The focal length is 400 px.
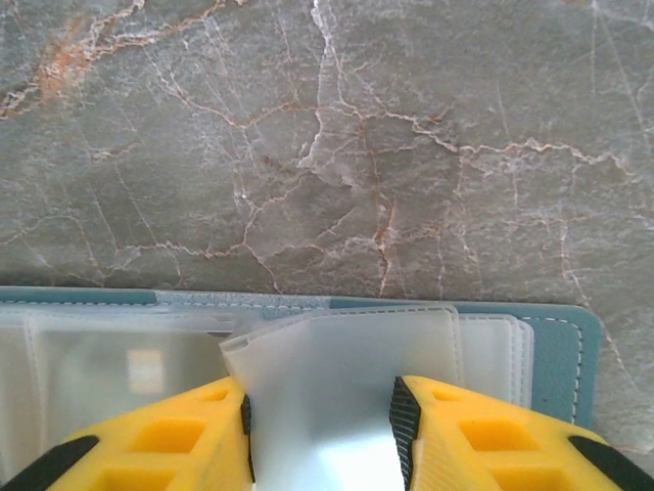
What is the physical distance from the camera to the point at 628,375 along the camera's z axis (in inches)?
3.49

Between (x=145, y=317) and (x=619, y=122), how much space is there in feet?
0.37

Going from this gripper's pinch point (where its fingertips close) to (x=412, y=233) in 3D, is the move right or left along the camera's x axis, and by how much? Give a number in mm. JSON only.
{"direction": "right", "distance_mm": 18}

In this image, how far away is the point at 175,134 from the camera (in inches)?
3.63

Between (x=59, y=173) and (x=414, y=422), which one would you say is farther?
(x=59, y=173)

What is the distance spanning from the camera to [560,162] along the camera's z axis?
0.270 ft

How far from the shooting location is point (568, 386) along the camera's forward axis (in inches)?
3.53

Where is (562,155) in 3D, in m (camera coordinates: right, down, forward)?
(0.048, -0.018, 0.082)

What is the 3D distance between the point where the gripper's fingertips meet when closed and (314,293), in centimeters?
2.4

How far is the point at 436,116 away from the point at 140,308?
0.08m

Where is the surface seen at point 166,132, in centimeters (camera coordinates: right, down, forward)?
(-3.8, -2.5, 9.2)

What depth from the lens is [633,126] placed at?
0.08 meters

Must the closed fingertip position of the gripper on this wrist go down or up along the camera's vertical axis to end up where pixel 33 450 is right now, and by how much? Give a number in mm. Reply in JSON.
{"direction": "down", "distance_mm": 20}

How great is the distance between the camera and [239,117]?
0.09 metres

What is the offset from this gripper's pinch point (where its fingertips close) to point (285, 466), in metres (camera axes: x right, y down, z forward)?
(-0.011, 0.015, -0.005)

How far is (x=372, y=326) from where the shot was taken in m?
0.09

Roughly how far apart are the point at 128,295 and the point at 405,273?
0.07 metres

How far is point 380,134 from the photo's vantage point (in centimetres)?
8.6

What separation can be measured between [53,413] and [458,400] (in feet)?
0.33

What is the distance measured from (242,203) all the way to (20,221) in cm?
6.0

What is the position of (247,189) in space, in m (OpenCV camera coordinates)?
(-0.019, -0.012, 0.092)

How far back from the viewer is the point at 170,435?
0.07 metres

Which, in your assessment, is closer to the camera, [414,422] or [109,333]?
[414,422]
